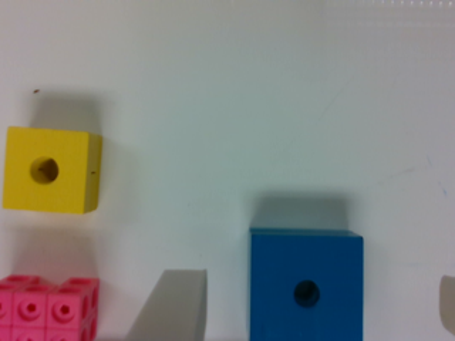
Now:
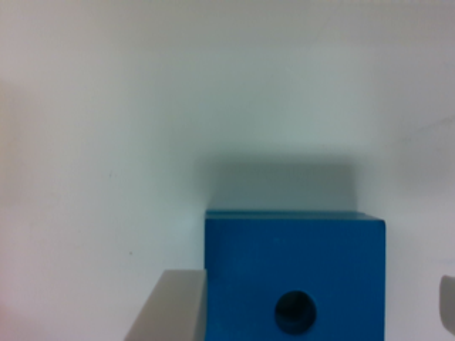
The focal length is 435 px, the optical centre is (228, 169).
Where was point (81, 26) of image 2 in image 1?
[171, 108]
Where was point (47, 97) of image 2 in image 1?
[148, 153]
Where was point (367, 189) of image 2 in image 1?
[356, 215]
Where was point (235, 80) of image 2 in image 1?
[268, 142]
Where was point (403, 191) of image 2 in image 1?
[380, 217]
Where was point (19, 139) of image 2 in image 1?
[130, 180]
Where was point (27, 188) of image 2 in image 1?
[135, 211]
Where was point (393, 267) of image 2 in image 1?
[373, 268]
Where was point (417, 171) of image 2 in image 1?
[389, 203]
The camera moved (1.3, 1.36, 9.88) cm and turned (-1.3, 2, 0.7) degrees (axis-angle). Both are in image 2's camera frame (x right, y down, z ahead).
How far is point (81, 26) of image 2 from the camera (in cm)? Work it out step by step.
Match in image 1: (171, 108)
Lens distortion: small
With the camera's turn undone = (171, 108) rotated by (1.3, -2, -0.7) degrees = (154, 98)
Shift in x = 154 − 81 = 73 px
Pixels from centre = 154 − 228 = -74 px
Depth = (focal length × move right − pixels from centre × move ahead) / shift = (435 × 1.3 − (-74) × 9.88) / 73 = (565.5 − (-731.12)) / 73 = 1296.62 / 73 = 17.8 cm
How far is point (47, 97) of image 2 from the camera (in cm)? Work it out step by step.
Match in image 1: (148, 153)
Lens distortion: small
With the camera's turn undone = (148, 153) rotated by (1.3, -2, -0.7) degrees = (132, 144)
Shift in x = 132 − 47 = 85 px
Pixels from centre = 132 − 228 = -96 px
Depth = (focal length × move right − pixels from centre × move ahead) / shift = (435 × 1.3 − (-96) × 9.88) / 85 = (565.5 − (-948.48)) / 85 = 1513.98 / 85 = 17.8 cm
